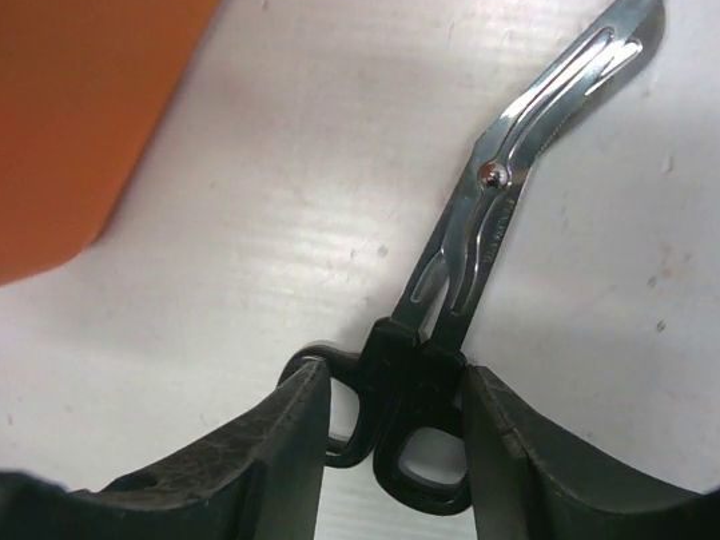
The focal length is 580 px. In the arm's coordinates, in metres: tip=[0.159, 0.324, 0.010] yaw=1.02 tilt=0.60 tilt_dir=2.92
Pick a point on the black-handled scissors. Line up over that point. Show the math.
Black-handled scissors: at (401, 373)
Going straight down, the gripper lands at: (396, 374)
Gap right in the picture ≈ 0.001 m
Gap up in the picture ≈ 0.000 m
Picture right, in the arm's axes = (cos(yaw), sin(yaw)) = (cos(1.02), sin(1.02)) = (0.523, 0.852)
Picture up, in the arm's axes = (-sin(yaw), cos(yaw)) = (-0.852, 0.523)
Move = gap right × picture right + gap up × picture up = 0.001 × (0.523, 0.852) + 0.000 × (-0.852, 0.523) = (0.001, 0.001) m
New position = tip + move = (0.159, 0.324) + (0.001, 0.001) = (0.160, 0.325) m
Distance to move = √(0.001² + 0.001²) = 0.001 m
Lined up to begin with (within 0.02 m)? 0.001 < 0.02, so yes
